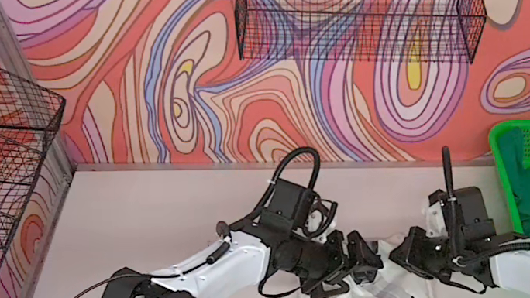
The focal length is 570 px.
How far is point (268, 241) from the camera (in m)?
0.713
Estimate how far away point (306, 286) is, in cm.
89.0
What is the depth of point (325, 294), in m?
0.915
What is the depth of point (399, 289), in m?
0.996
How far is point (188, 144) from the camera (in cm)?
123.6
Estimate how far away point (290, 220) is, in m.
0.792
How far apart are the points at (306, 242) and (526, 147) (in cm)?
57.2
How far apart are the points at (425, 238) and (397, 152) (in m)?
0.394
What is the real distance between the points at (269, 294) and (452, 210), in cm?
29.1
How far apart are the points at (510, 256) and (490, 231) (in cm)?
11.4
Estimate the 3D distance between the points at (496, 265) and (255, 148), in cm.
67.0
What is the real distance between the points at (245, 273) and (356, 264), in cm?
21.2
